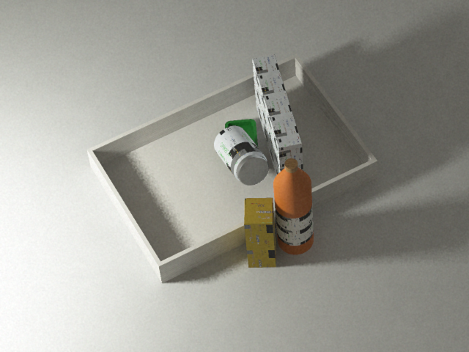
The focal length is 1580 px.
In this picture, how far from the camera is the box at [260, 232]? 3.7m
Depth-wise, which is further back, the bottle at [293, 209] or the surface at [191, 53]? The surface at [191, 53]
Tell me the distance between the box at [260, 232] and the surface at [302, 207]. 0.1m
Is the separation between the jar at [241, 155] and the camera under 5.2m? Yes
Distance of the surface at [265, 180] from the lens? 3.9m
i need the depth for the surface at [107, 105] 4.1m
